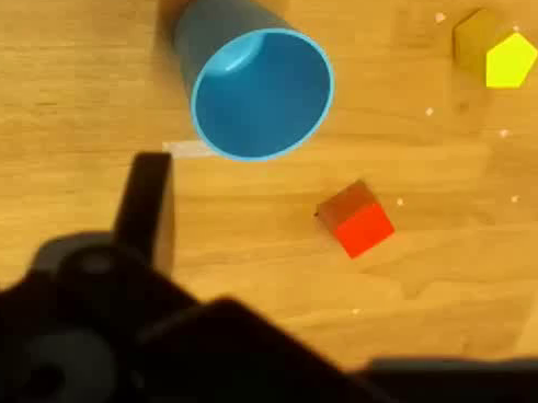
Is the yellow cube @ (x=495, y=54)'s pixel x-coordinate greater than half the image width?
Answer: Yes
If I drag the cup @ (x=256, y=70) straight toward the yellow cube @ (x=495, y=54), which way does it move in the image, right or left?
Answer: Right
